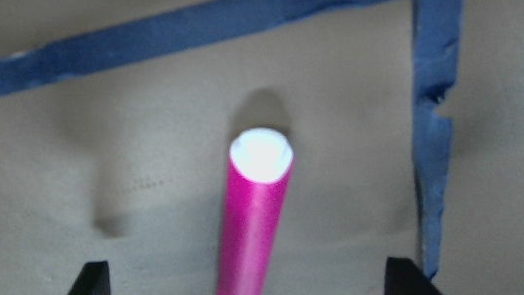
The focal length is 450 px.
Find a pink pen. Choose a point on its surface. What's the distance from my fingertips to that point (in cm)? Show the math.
Where the fingertips would meet: at (245, 274), depth ≈ 16.0 cm
Pink pen: at (261, 154), depth ≈ 10.7 cm
Ahead = object depth − fingertip depth = 10.7 − 16.0 = -5.3 cm
Right of the fingertips ≈ 0.0 cm
Down from the fingertips ≈ -4.8 cm
Straight-line distance = √(ahead² + right² + down²) = √((-5.3)² + 0.0² + (-4.8)²) = 7.2 cm
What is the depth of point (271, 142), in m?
0.11
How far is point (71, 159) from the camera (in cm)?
12.0
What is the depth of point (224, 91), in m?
0.11
